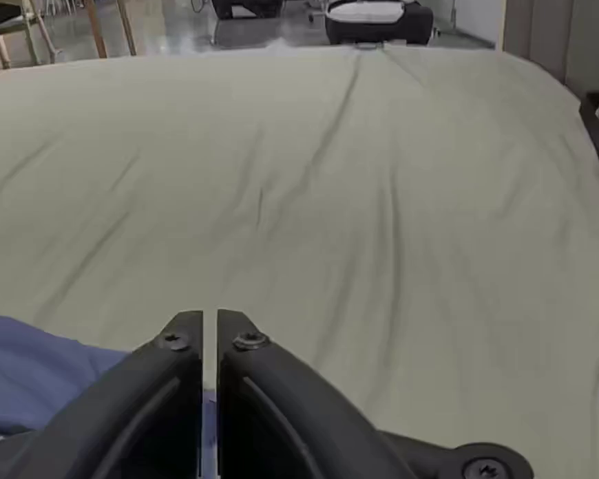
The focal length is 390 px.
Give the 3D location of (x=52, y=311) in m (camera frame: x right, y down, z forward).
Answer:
(-0.223, 0.078, 0.315)

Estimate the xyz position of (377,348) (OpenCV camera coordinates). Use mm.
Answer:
(66, 90, 317)

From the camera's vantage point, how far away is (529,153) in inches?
21.33

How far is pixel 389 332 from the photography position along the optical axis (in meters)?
0.33

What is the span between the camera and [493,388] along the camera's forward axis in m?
0.29

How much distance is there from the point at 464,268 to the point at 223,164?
331 mm

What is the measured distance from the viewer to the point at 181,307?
1.109 ft

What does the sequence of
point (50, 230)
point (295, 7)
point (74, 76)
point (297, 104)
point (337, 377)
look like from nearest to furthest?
1. point (337, 377)
2. point (50, 230)
3. point (297, 104)
4. point (74, 76)
5. point (295, 7)

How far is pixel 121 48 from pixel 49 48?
2.202 feet

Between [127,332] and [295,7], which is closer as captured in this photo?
[127,332]

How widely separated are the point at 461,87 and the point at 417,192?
0.42 meters

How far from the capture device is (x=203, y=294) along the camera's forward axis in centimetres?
35.0

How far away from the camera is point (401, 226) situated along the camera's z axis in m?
0.43

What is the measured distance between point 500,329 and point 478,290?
47 millimetres

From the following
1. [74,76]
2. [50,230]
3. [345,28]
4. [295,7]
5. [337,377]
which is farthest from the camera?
[295,7]

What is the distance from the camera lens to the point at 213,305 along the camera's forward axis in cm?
34.1

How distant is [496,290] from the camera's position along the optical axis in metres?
0.36

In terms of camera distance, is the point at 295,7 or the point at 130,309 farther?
the point at 295,7

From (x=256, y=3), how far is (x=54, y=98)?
311.5 cm

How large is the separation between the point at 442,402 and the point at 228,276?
219mm

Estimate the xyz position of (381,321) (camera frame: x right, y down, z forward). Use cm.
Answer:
(7.2, 7.1, 33.7)

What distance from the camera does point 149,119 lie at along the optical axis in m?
0.63
